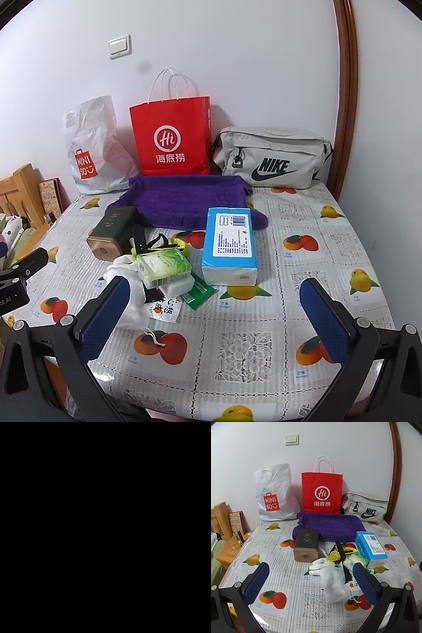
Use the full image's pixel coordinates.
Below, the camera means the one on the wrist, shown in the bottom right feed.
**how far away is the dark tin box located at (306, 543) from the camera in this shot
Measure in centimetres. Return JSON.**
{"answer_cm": 33.0}

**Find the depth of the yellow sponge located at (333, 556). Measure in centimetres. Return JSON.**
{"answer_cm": 30.3}

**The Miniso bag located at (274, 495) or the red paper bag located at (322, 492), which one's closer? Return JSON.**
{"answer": "Miniso bag"}

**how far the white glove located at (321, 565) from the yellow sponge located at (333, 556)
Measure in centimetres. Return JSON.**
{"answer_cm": 4.8}

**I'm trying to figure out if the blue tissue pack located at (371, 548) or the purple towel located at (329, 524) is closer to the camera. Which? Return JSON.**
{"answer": "blue tissue pack"}

